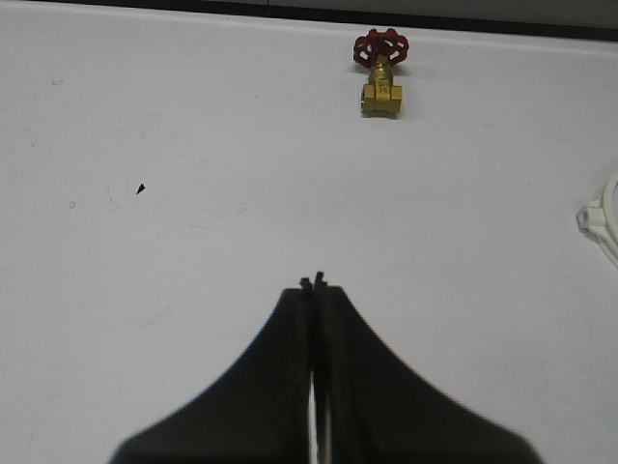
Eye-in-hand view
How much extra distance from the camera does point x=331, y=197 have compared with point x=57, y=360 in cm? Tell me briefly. I'd say 8.1 cm.
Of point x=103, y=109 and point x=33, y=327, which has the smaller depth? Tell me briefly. Point x=33, y=327 is nearer.
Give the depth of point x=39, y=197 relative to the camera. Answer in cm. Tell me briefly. Depth: 37.3 cm.
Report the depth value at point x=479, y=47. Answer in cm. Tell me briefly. It's roughly 50.2 cm from the lens.
